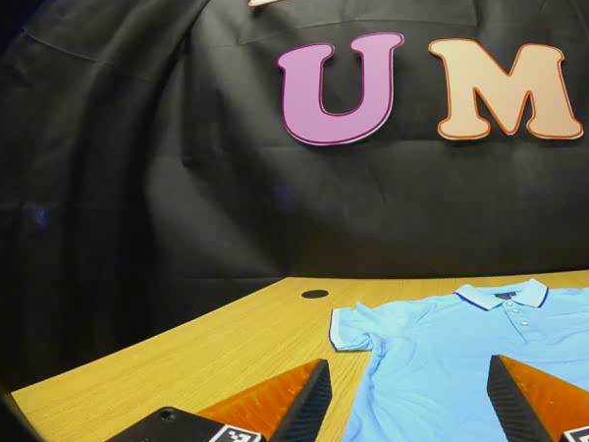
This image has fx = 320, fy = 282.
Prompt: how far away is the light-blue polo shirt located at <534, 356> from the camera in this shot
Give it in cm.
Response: 21.2

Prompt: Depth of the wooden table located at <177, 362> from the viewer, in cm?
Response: 33.1

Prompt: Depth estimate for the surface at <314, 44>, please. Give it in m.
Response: 0.686

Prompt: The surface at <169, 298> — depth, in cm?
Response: 82.9

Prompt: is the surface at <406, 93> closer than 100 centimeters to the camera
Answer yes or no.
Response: Yes

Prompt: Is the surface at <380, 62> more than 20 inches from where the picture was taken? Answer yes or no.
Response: Yes

